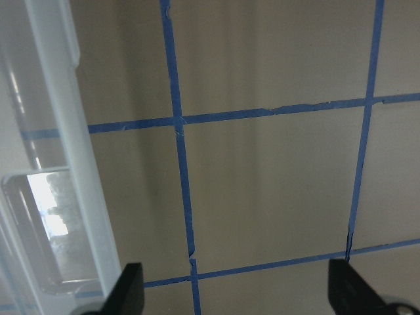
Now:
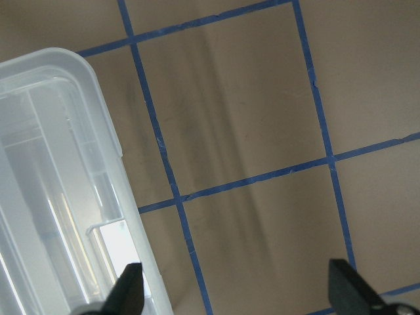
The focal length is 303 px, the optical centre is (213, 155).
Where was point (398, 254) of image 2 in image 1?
[243, 235]
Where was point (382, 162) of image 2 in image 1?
[242, 134]
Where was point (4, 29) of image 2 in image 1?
out of view
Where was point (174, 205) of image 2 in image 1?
out of view
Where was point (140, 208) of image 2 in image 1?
out of view
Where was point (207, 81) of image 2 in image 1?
out of view
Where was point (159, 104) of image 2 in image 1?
out of view
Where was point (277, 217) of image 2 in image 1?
[103, 181]
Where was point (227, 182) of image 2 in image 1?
[32, 129]
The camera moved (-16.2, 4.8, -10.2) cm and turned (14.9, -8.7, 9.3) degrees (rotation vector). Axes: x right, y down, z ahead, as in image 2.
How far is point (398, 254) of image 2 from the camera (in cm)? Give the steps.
Match in image 1: (243, 235)
Lens distortion: small
Corrected for the turn = (243, 235) rotated by (-14.9, 8.7, -9.3) degrees = (318, 321)
Shift in x = 318 - 398 = -80 px
Pixels from centre = 318 - 213 = 105 px
Depth = (focal length * move right - pixels from centre * move ahead) / shift = (303 * (-16.2) - 105 * (-10.2)) / (-80) = (-4908.6 - (-1071)) / (-80) = -3837.6 / (-80) = 48.0 cm
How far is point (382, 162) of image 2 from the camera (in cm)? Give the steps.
Match in image 1: (242, 134)
Lens distortion: small
Corrected for the turn = (242, 134) rotated by (-14.9, 8.7, -9.3) degrees = (293, 205)
Shift in x = 293 - 382 = -89 px
Pixels from centre = 293 - 213 = 80 px
Depth = (focal length * move right - pixels from centre * move ahead) / shift = (303 * (-16.2) - 80 * (-10.2)) / (-89) = (-4908.6 - (-816)) / (-89) = -4092.6 / (-89) = 46.0 cm
